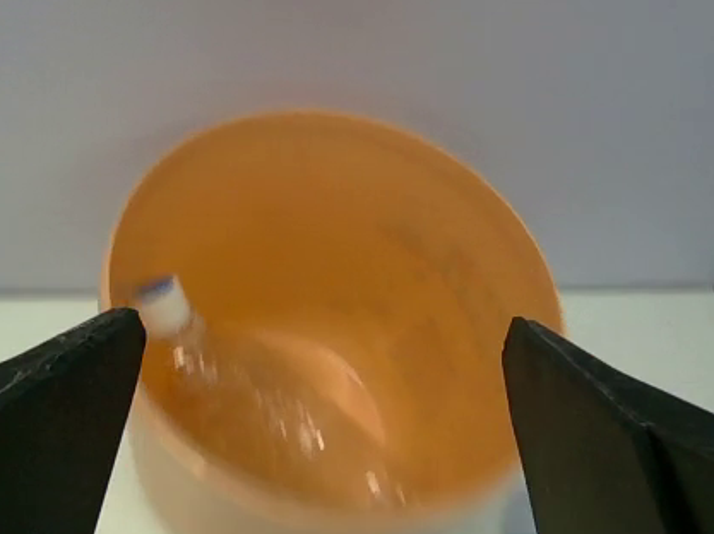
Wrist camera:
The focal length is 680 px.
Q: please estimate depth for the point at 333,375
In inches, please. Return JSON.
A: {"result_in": 20}
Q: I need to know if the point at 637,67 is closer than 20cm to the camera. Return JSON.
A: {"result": false}
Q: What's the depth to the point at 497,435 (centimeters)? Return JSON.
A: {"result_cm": 37}
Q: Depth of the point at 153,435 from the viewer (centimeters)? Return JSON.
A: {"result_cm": 27}
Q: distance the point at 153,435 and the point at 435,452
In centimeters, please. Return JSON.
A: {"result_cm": 24}
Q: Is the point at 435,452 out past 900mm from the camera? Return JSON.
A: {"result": false}
